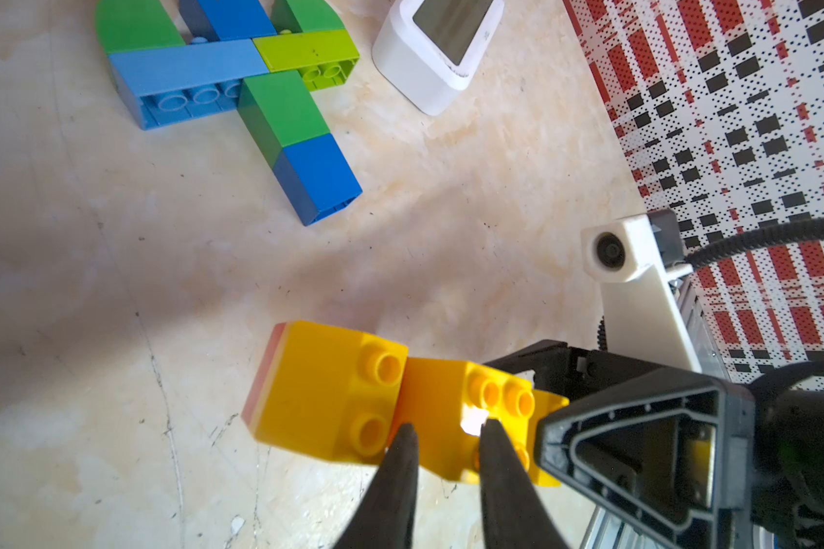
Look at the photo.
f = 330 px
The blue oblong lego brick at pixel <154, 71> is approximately 0.020 meters in width.
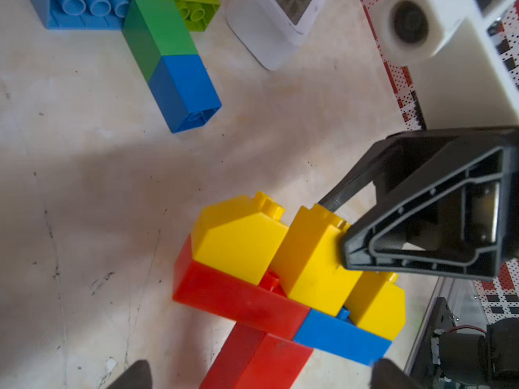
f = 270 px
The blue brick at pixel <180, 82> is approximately 0.042 meters in width.
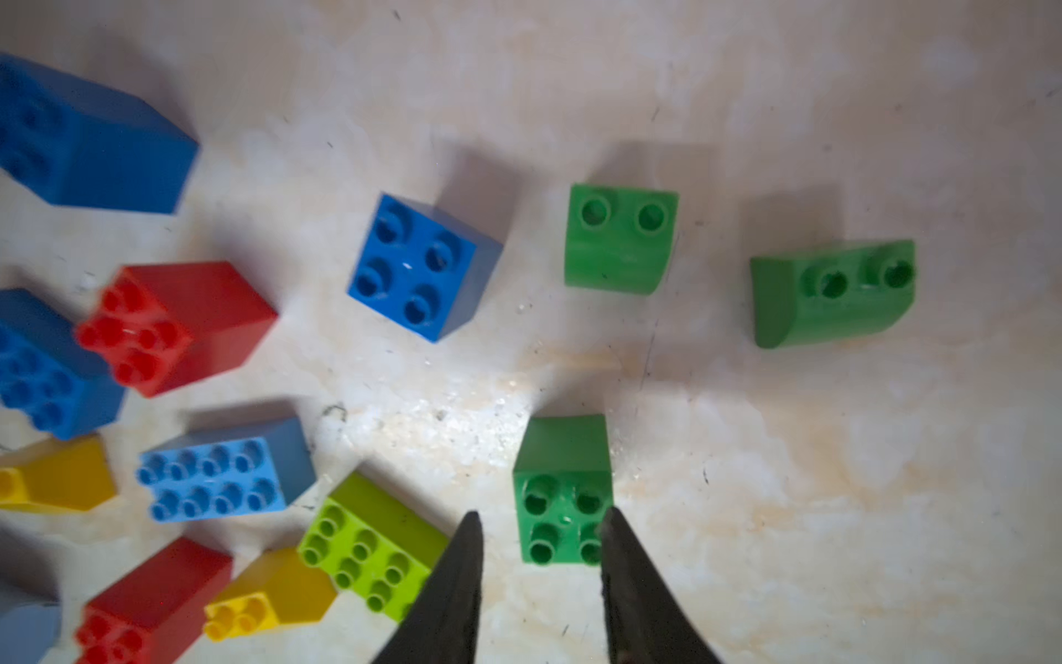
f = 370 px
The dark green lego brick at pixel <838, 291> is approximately 0.028 meters in width.
